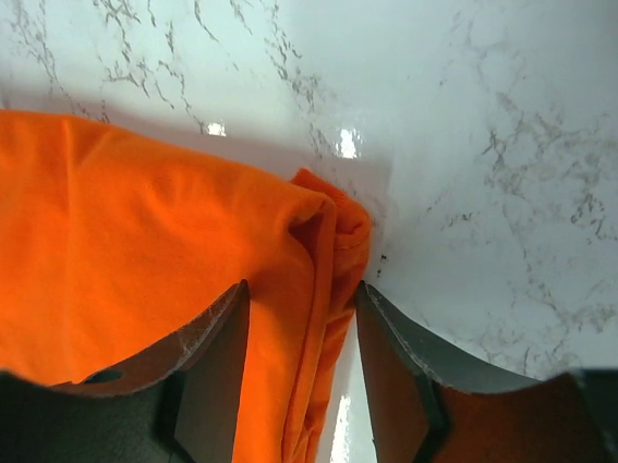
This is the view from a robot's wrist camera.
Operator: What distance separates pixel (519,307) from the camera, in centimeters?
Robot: 12.9cm
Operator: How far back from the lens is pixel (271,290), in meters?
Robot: 0.142m
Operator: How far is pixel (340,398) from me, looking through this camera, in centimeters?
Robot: 17.2cm
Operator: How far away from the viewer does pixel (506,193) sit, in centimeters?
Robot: 12.1cm
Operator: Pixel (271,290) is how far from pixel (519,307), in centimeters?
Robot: 7.7cm
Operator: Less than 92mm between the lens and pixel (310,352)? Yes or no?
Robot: No
